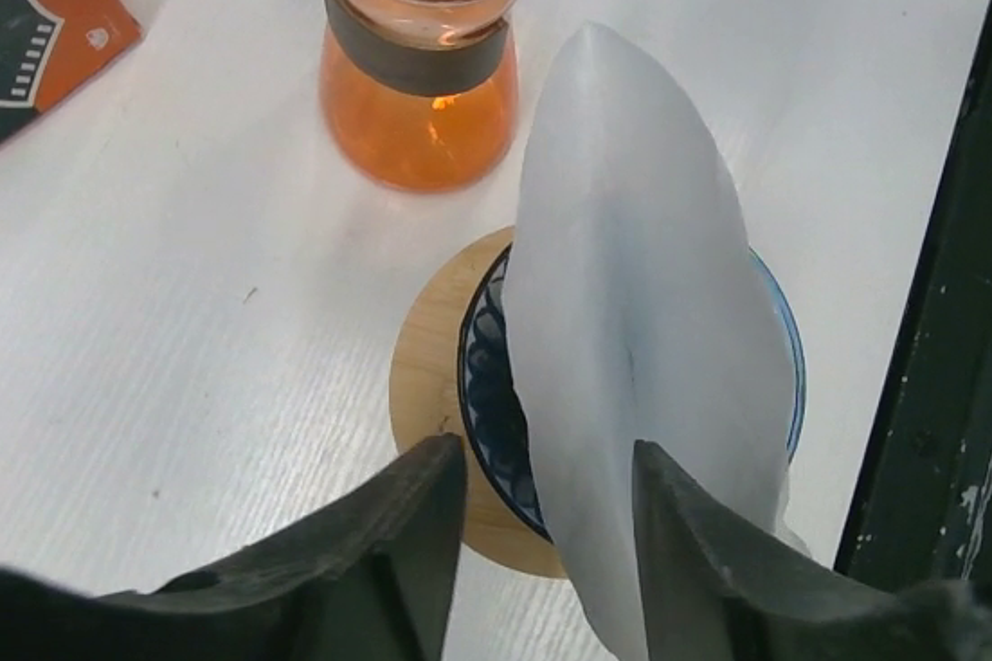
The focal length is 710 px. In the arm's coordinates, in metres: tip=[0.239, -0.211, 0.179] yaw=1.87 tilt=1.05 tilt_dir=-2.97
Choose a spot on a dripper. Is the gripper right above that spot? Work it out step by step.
Dripper: pixel (649, 328)
Where the gripper would land: (547, 447)
Offset right in the picture ≈ 0.018 m
Offset up in the picture ≈ 0.025 m
Picture right, in the arm's axes = (cos(yaw), sin(yaw)) = (cos(1.87), sin(1.87)) = (-0.295, 0.956)
Picture up, in the arm's axes = (-sin(yaw), cos(yaw)) = (-0.956, -0.295)
Move = offset right × picture right + offset up × picture up = 0.018 × (-0.295, 0.956) + 0.025 × (-0.956, -0.295) = (-0.029, 0.010) m
Goal = tip + move = (0.239, -0.211) + (-0.029, 0.010) = (0.210, -0.201) m
Distance to move = √((-0.029)² + 0.010²) = 0.031 m
Lined up (within 0.02 m)? 0.031 ≥ 0.02, so no
